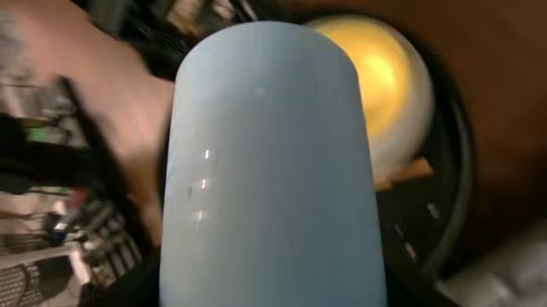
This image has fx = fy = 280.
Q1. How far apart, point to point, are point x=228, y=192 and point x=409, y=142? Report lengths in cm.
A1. approximately 26.3 cm

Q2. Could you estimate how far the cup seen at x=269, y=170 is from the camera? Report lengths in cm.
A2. approximately 6.5 cm

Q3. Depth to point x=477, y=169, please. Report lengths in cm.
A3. approximately 26.3 cm

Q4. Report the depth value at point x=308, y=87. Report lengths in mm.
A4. approximately 76 mm

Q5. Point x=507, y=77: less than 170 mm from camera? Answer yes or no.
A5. no

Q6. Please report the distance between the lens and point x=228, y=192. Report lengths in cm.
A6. approximately 6.5 cm

